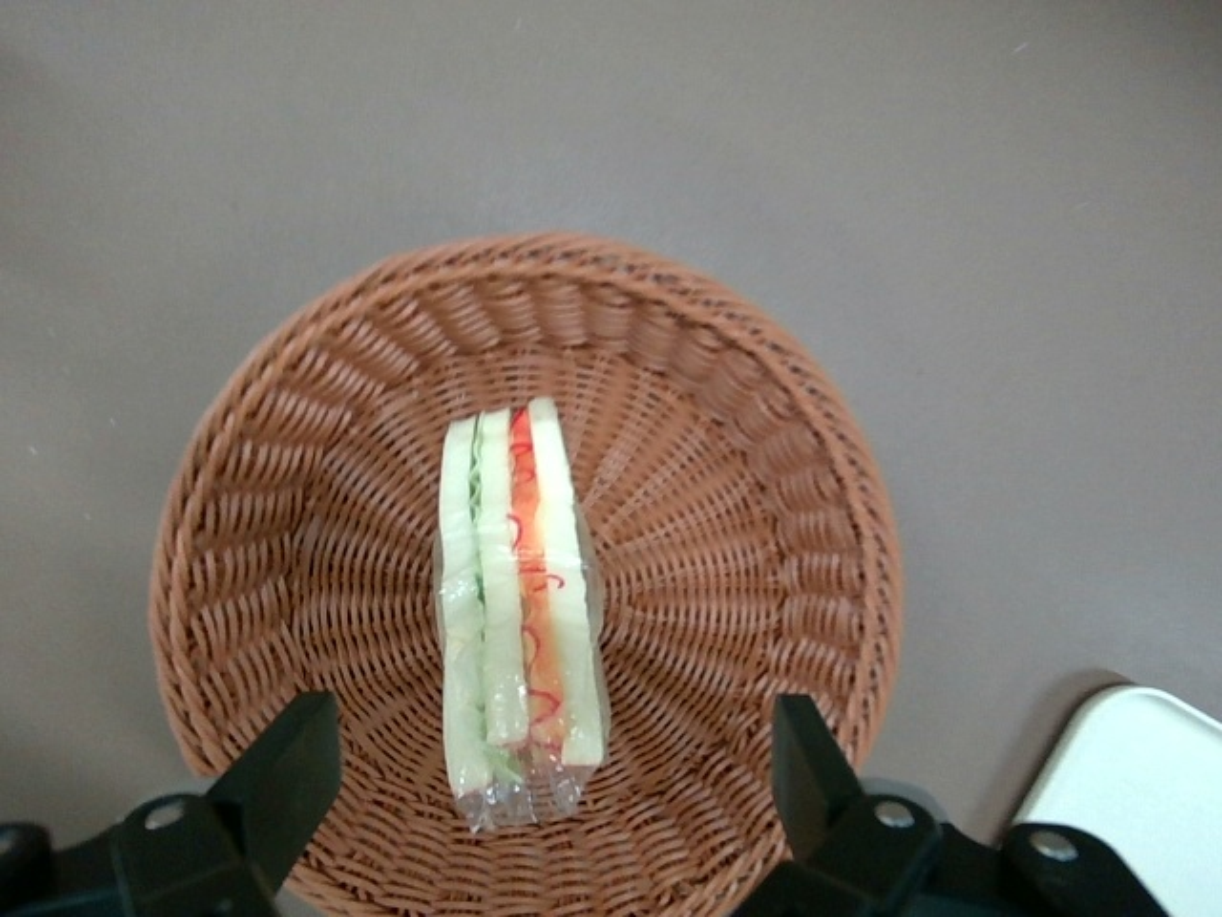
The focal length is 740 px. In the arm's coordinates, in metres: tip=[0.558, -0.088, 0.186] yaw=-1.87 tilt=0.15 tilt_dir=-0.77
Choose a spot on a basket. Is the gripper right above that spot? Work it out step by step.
Basket: pixel (287, 497)
Going straight down, the gripper lands at: (560, 634)
Error right in the image ≈ -0.115 m
Error up in the image ≈ 0.038 m
Image right, in the arm's axes = (cos(yaw), sin(yaw)) = (cos(-1.87), sin(-1.87)) = (-0.295, -0.956)
Image up, in the arm's axes = (-sin(yaw), cos(yaw)) = (0.956, -0.295)
Move = error right × image right + error up × image up = -0.115 × (-0.295, -0.956) + 0.038 × (0.956, -0.295) = (0.070, 0.099) m
Goal = tip + move = (0.558, -0.088) + (0.070, 0.099) = (0.628, 0.011) m
Length of the move = √(0.070² + 0.099²) = 0.121 m
Lined up (within 0.02 m)? 0.121 ≥ 0.02, so no
